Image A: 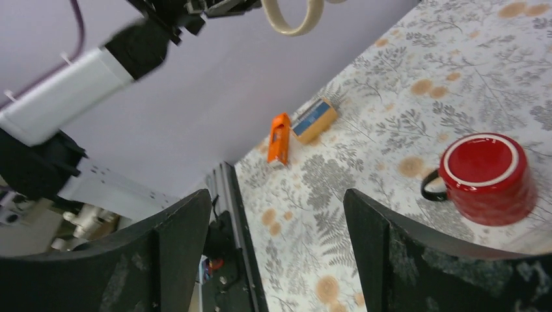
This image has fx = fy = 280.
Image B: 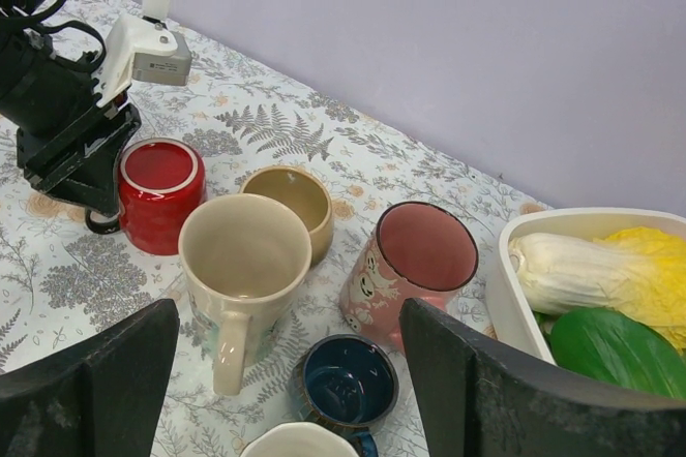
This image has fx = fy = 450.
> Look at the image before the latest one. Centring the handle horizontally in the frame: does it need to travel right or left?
left
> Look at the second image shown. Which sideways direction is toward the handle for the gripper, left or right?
left
